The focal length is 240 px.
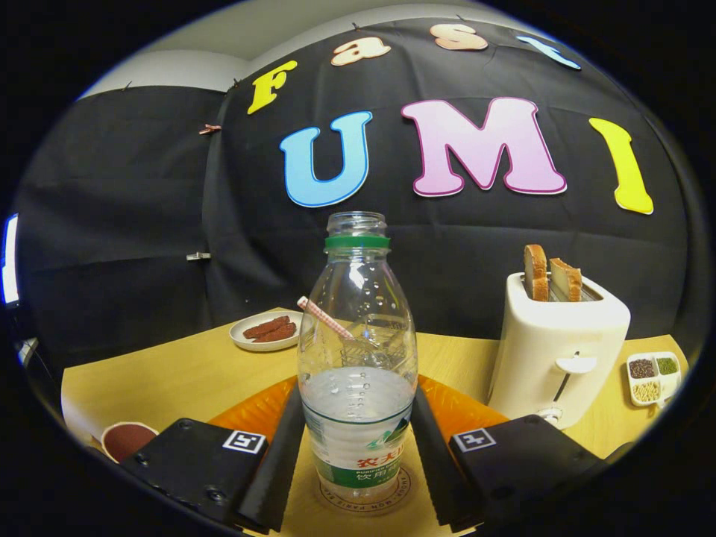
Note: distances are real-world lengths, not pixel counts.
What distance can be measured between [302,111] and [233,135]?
1.471 ft

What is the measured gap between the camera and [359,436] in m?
0.086

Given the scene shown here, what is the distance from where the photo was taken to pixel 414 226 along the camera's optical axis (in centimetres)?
51.9

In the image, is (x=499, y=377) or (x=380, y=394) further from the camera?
(x=499, y=377)

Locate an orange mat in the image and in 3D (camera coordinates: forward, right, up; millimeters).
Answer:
(464, 410), at (85, 49, -74)

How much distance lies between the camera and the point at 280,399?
0.102 meters

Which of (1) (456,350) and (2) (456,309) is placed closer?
(1) (456,350)

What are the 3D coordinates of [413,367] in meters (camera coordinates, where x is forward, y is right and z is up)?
(0.103, 0.026, -0.053)

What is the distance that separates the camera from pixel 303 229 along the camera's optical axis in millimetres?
690

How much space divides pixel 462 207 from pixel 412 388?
17.92 inches

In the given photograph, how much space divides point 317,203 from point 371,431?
643mm

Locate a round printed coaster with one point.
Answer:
[365, 501]

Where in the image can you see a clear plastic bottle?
(356, 357)

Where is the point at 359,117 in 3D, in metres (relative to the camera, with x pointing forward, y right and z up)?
(0.541, 0.004, 0.470)

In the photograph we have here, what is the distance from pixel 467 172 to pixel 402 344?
481mm

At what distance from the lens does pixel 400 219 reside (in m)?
0.532

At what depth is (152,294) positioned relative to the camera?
733mm

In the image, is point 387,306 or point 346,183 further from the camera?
point 346,183

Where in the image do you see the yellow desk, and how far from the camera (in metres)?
(174, 374), 0.322 metres

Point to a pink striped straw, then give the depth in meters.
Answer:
(326, 318), 0.098 meters

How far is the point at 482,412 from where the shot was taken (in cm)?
8.1

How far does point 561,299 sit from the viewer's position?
17.6 cm

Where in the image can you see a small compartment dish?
(652,377)
